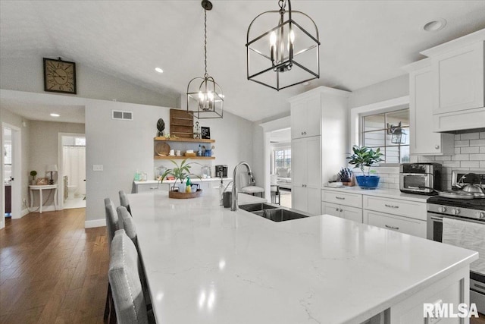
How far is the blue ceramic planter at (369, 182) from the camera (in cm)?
324.8
